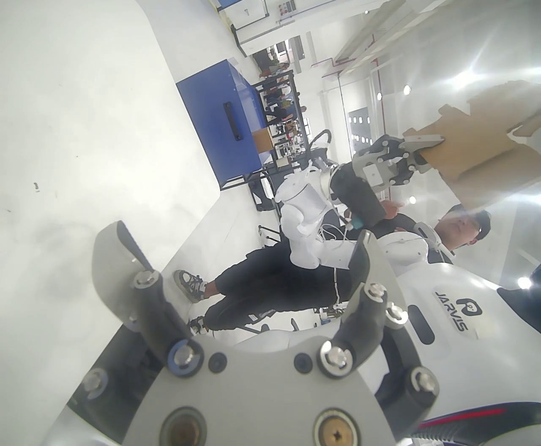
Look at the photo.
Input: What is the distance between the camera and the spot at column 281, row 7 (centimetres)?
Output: 455.9 centimetres from the camera.
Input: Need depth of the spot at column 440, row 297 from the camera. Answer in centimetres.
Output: Around 32.5 centimetres.
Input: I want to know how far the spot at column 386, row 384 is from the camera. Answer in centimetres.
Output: Its depth is about 6.9 centimetres.
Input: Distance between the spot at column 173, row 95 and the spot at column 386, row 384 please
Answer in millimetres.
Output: Straight line: 737 millimetres.
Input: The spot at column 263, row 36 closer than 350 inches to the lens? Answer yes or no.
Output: Yes
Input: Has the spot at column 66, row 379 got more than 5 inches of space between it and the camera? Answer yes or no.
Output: Yes
